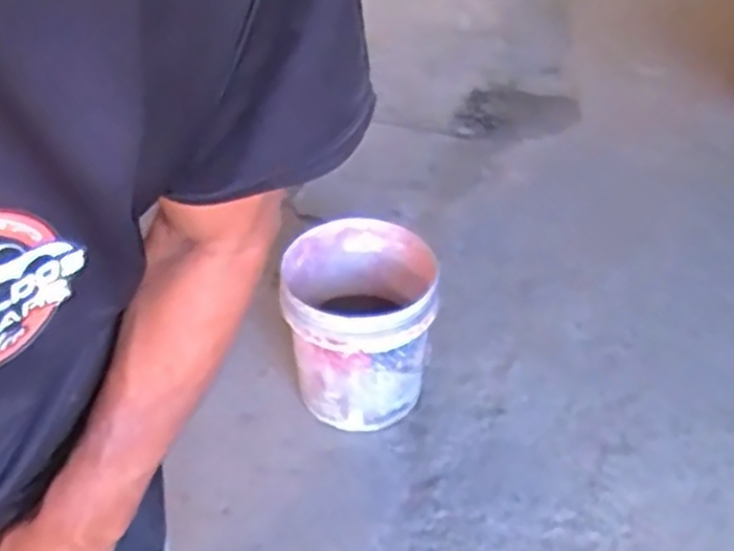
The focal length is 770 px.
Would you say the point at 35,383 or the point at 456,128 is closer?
the point at 35,383

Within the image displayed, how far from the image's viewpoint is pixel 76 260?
30.5 cm

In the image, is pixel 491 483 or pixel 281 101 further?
pixel 491 483

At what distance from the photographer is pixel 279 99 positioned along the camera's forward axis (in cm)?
36.0

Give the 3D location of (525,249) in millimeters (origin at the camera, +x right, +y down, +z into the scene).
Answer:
(391, -64, 1897)

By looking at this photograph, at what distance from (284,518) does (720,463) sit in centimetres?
76.6

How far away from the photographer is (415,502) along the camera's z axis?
1373mm

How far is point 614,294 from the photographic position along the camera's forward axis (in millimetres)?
1774

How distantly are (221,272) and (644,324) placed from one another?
4.620ft

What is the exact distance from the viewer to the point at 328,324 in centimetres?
131.2

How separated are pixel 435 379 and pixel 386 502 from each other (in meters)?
0.338

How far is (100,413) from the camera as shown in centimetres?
48.7

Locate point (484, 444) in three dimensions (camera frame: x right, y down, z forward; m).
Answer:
(0.219, 0.315, 1.428)

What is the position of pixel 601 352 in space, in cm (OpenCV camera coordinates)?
(48.1, 15.9, 157.0)

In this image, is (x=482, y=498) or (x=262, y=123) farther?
(x=482, y=498)

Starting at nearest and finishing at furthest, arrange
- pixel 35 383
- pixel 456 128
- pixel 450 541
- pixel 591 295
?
pixel 35 383 → pixel 450 541 → pixel 591 295 → pixel 456 128

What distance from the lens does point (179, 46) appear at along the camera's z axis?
0.256m

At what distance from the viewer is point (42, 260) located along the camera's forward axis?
29.2 cm

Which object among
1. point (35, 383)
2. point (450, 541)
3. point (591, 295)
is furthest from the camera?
point (591, 295)

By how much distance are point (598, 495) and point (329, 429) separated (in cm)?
51.1

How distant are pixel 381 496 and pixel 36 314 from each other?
1158 millimetres

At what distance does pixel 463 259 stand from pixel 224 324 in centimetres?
149.8

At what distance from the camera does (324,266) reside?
1.556m
